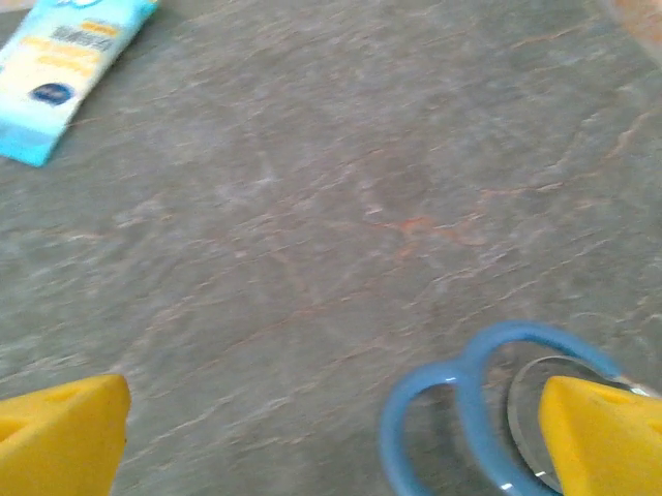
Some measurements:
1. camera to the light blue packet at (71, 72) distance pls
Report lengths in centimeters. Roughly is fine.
25 cm
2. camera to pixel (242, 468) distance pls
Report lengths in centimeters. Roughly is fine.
16 cm
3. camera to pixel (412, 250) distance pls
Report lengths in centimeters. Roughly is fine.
21 cm
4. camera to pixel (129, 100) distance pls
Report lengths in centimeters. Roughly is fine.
26 cm
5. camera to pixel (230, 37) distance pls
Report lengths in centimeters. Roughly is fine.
29 cm
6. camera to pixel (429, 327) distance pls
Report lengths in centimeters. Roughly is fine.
19 cm
